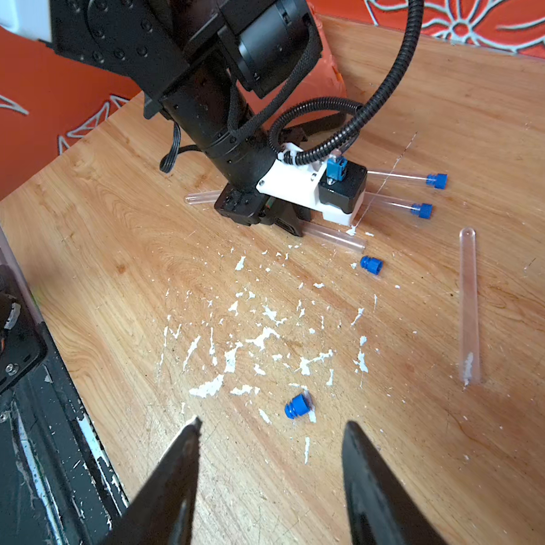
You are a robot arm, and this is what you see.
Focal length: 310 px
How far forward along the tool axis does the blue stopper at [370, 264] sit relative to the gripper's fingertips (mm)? 231 mm
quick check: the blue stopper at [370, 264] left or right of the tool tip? right
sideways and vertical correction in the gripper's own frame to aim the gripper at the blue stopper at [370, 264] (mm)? right: 103 mm, down: 56 mm
